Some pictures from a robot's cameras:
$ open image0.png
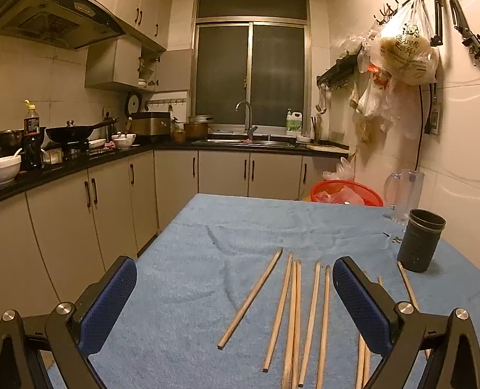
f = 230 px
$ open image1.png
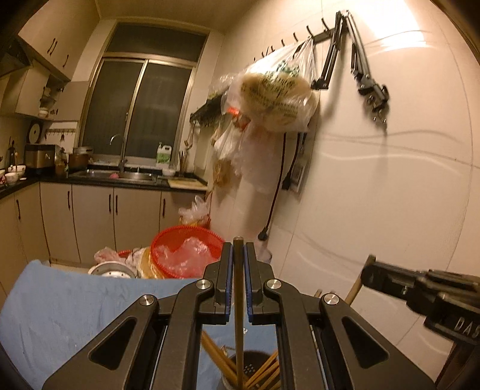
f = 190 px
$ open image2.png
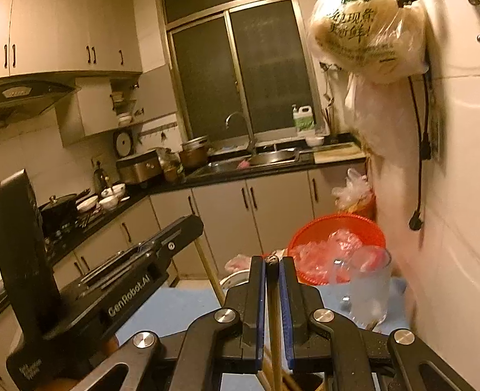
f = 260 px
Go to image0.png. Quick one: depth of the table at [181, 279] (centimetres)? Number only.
31.0

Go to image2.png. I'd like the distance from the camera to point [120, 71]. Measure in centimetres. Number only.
170.9

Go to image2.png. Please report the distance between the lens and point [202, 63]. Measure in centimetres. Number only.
195.1

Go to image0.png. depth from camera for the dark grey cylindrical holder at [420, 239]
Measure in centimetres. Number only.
30.7

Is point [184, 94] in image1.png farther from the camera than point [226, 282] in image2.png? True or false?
true

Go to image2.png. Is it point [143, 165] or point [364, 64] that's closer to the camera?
point [364, 64]

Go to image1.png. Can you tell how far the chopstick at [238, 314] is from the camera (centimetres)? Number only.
11.9

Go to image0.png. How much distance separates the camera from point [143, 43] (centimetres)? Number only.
156.8

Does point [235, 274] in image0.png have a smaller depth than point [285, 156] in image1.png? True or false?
true

